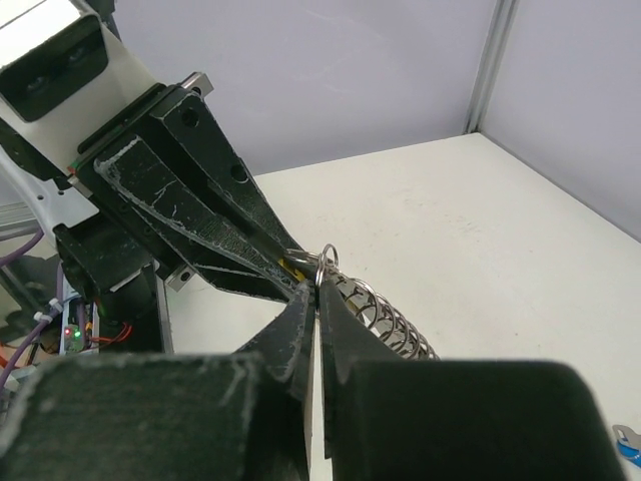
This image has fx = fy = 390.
1. Need depth of point (48, 67) from the camera. (in mm)
133
2. I'm wondering how far point (575, 144) is from point (462, 102). (in mm)
271
3. how much behind point (434, 266) is point (615, 212)
(in mm)
89
4. How far is point (462, 102) from where the picture was taken in mm?
877
